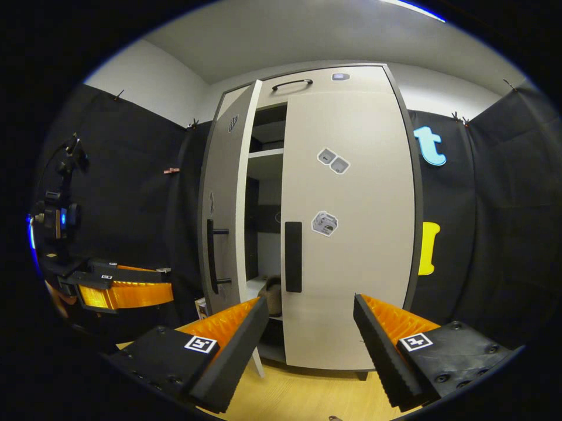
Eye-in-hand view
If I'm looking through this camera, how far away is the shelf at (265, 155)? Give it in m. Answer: 0.477
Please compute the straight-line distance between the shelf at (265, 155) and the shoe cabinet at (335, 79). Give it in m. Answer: 0.325
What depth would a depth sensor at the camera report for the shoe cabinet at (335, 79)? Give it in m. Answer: 0.382
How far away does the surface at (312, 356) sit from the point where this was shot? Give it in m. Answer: 0.278
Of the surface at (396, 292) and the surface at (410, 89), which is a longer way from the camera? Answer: surface at (410, 89)
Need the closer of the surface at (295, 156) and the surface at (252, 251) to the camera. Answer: surface at (295, 156)
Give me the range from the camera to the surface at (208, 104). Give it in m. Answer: 1.595
